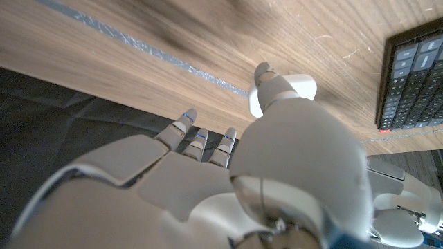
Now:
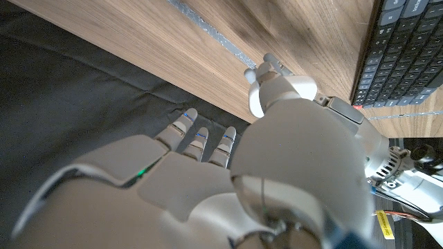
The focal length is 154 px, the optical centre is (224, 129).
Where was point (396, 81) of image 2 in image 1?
[421, 109]
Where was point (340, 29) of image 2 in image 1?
[355, 79]
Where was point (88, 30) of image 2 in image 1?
[140, 102]
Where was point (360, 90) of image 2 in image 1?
[384, 119]
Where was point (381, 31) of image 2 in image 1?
[395, 81]
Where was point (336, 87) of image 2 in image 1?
[359, 116]
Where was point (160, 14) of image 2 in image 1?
[199, 87]
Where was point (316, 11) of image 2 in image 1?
[332, 71]
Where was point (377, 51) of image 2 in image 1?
[395, 92]
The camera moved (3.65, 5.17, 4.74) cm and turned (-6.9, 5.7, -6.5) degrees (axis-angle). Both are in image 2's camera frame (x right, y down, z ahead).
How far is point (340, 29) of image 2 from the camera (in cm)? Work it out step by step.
In image 1: (355, 79)
Lens distortion: small, but non-square pixels can throw off triangulation
Depth: about 23.7 cm
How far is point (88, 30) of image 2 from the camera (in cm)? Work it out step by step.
In image 1: (140, 102)
Lens distortion: small, but non-square pixels can throw off triangulation
Depth: about 32.1 cm
